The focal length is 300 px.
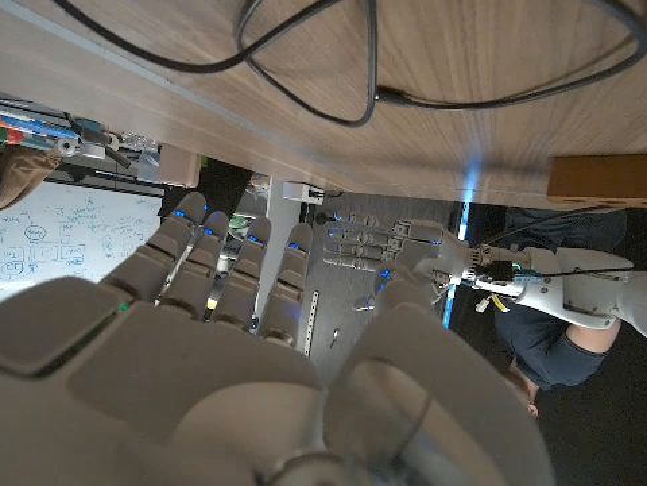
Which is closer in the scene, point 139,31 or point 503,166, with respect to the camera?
point 139,31

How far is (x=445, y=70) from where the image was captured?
0.661 ft

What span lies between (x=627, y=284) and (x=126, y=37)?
533mm

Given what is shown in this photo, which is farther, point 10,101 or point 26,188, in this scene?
point 26,188

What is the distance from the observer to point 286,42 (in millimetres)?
179

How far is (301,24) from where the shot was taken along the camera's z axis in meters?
0.16

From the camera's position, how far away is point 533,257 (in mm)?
419

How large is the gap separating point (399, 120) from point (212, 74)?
6.74 inches

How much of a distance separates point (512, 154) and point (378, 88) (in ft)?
0.73

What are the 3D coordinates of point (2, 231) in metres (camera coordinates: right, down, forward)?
(-1.492, -0.050, 1.198)

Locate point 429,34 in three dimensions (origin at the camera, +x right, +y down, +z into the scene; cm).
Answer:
(5.3, -9.9, 16.5)

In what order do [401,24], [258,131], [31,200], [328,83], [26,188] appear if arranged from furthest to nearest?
[31,200], [26,188], [258,131], [328,83], [401,24]

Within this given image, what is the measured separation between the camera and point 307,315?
2.13m

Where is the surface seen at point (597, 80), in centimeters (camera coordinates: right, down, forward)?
(14.7, -8.2, 18.8)

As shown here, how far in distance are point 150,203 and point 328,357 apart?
5.054ft

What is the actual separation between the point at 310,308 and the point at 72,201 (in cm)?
155.7

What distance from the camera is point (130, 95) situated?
0.29 m

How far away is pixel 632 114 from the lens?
24.2 cm

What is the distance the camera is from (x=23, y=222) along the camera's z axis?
1265 mm

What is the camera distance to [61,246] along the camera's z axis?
1406mm

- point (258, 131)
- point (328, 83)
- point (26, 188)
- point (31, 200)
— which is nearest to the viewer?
point (328, 83)

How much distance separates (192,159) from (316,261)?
148.4 centimetres

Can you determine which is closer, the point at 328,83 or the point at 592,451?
the point at 328,83
